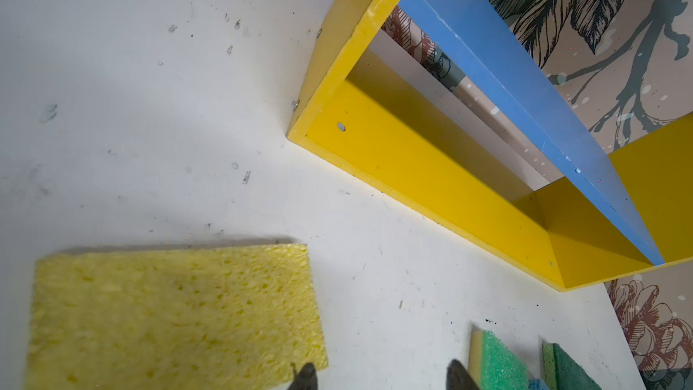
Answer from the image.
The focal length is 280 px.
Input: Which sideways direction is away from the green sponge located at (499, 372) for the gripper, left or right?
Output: Left
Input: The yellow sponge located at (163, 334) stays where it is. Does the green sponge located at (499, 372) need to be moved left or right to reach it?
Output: Left
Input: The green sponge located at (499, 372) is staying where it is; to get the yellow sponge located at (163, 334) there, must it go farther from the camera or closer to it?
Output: Farther
